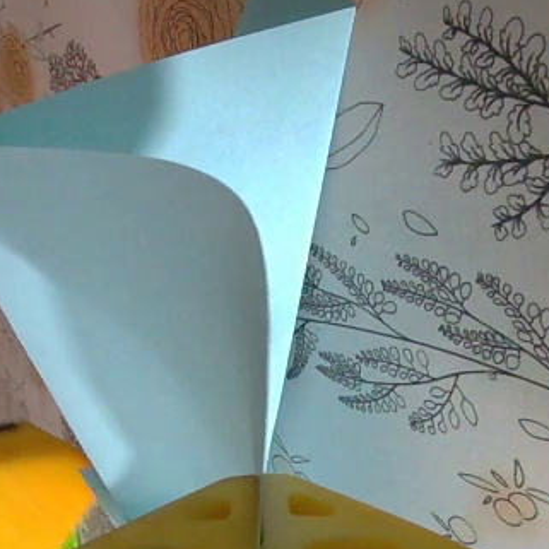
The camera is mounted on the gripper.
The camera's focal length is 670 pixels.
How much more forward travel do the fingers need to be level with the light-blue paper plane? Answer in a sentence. Along where the gripper points, the separation between its tips and the light-blue paper plane is 3.1 cm.
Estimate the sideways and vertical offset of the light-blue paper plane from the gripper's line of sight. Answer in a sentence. You point straight at the light-blue paper plane after moving 2.0 cm left and 3.2 cm up.
